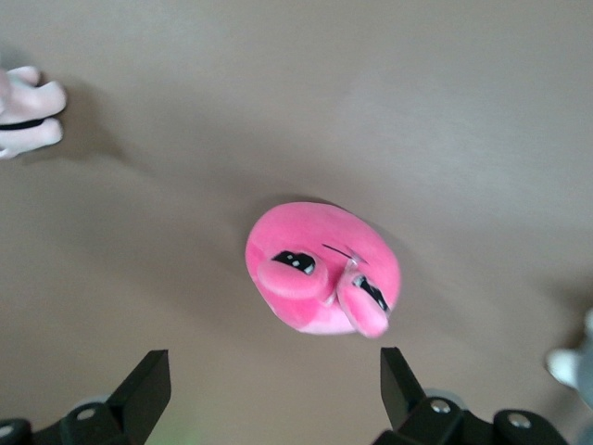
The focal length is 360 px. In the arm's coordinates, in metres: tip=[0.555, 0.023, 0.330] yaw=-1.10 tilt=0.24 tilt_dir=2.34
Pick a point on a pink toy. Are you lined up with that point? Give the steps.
Pink toy: at (324, 271)
Where the gripper would land: (333, 245)
Gap right in the picture ≈ -0.003 m
Gap up in the picture ≈ -0.014 m
Picture right, in the arm's axes = (cos(yaw), sin(yaw)) = (cos(-1.10), sin(-1.10)) = (0.454, -0.891)
Picture up, in the arm's axes = (-sin(yaw), cos(yaw)) = (0.891, 0.454)
Move = gap right × picture right + gap up × picture up = -0.003 × (0.454, -0.891) + (-0.014) × (0.891, 0.454) = (-0.014, -0.004) m
Goal = tip + move = (0.555, 0.023) + (-0.014, -0.004) = (0.541, 0.019) m
Length of the move = √((-0.014)² + (-0.004)²) = 0.015 m
Lined up (within 0.02 m)? 0.015 < 0.02, so yes
